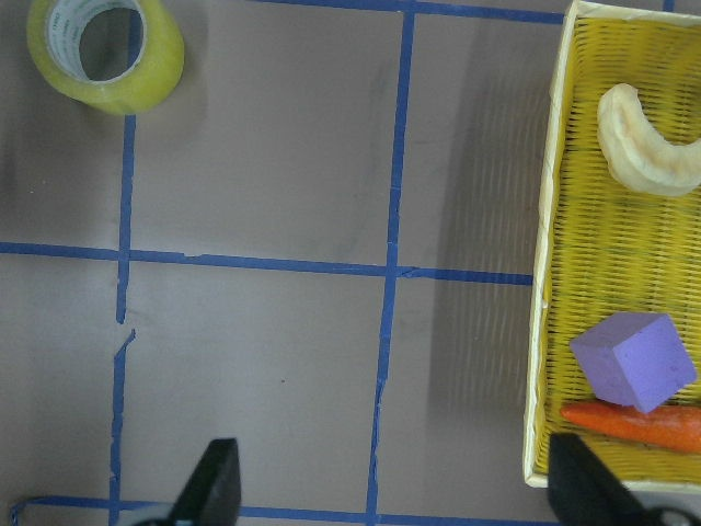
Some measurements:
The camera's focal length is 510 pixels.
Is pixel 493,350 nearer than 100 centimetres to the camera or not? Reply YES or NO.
YES
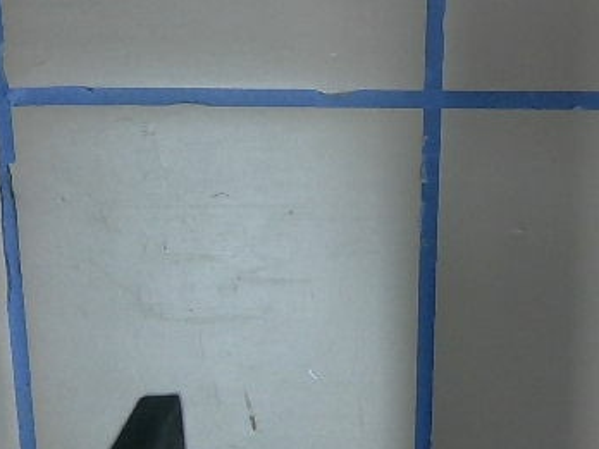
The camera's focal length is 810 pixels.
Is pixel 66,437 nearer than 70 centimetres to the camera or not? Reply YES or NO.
YES
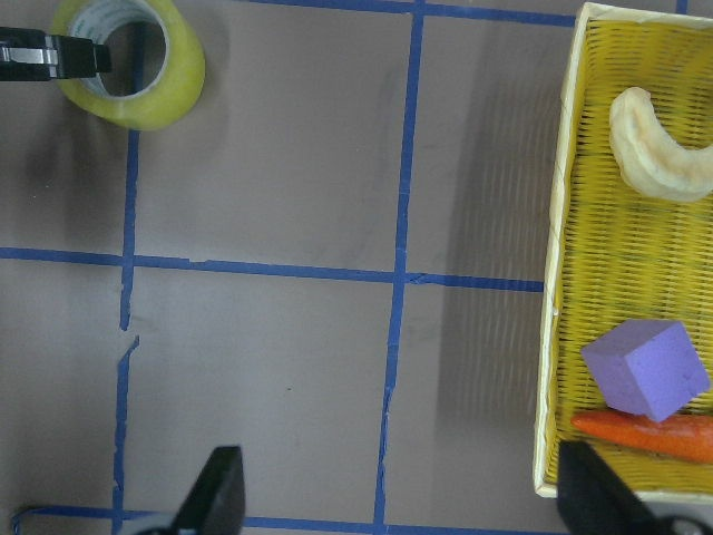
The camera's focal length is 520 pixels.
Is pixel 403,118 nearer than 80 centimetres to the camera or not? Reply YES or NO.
YES
